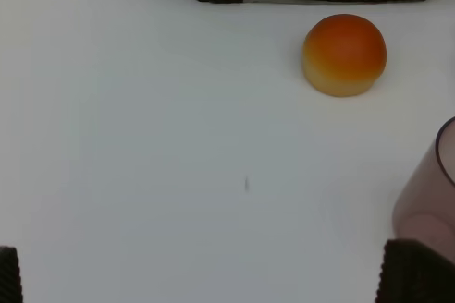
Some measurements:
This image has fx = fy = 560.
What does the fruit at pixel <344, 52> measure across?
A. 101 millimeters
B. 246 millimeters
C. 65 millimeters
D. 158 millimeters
C.

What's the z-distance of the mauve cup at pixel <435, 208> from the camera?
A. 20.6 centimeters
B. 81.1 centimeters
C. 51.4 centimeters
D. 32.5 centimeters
D.

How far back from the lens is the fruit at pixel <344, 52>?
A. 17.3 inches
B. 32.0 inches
A.

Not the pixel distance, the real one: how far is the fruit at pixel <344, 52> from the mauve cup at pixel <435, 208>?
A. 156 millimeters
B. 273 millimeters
A.

